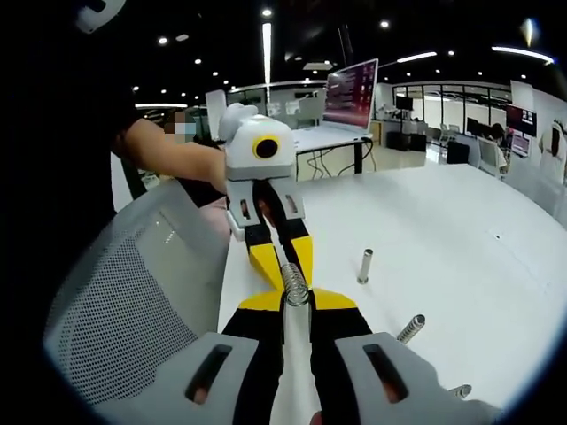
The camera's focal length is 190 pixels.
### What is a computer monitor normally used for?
Displaying a computer's output

### Estimate the distance between the camera and point 426,117.
Approximately 423.0 cm.

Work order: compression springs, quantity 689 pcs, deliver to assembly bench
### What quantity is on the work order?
689 pcs

### Guess how far point 178,289 is from the lens.
Approximately 20.3 cm.

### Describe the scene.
A wide-angle view shows yellow-tipped grippers around a coiled metal piece at a white table, with more small metal pieces lying or standing on the tabletop. A person's arm reaches in from the left beside a grey perforated surface. Behind the table is an office with screens, desks and ceiling lights.

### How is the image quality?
It is a slightly soft fisheye image with dark, vignetted corners and bright ceiling lights.

### Hey, which is nearer the camera, point 427,197 or the spring at 294,283?
The spring at 294,283.

